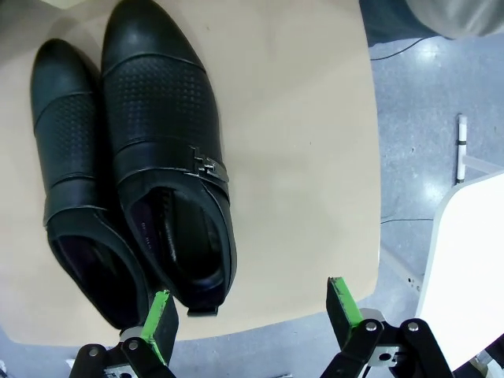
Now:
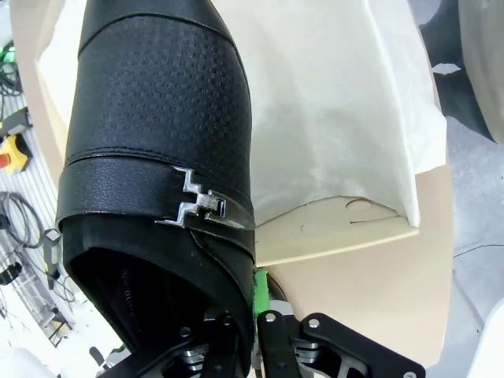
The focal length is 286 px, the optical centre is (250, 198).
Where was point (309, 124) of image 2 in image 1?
out of view
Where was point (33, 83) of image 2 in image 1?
out of view
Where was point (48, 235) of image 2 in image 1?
out of view
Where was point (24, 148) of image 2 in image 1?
out of view
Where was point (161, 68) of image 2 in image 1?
moved
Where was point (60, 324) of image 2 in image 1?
out of view
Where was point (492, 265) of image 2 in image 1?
[404, 244]
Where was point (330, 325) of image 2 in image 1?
on the gripper
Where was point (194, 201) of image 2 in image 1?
moved
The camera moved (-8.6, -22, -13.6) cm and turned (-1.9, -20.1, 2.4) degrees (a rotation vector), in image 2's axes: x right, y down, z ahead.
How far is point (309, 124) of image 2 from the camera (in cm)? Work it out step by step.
Same point in image 1: out of view, so can't triangulate
Estimated depth ~ 31.4 cm
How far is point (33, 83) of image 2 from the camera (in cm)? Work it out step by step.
Same point in image 1: out of view, so can't triangulate
Estimated depth ~ 36.7 cm
